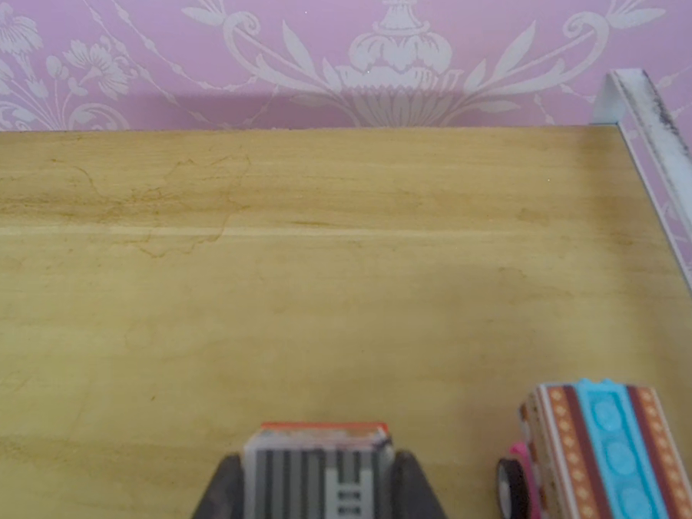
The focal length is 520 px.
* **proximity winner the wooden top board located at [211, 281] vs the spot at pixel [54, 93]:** the wooden top board located at [211, 281]
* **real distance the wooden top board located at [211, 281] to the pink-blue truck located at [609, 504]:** 12.0 centimetres
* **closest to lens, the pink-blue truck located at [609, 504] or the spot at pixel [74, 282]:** the pink-blue truck located at [609, 504]
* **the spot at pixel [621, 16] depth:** 28.9 centimetres
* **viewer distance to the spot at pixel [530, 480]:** 12.2 centimetres
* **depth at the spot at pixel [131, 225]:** 18.6 centimetres
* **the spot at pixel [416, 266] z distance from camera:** 17.3 centimetres
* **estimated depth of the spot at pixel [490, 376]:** 15.2 centimetres
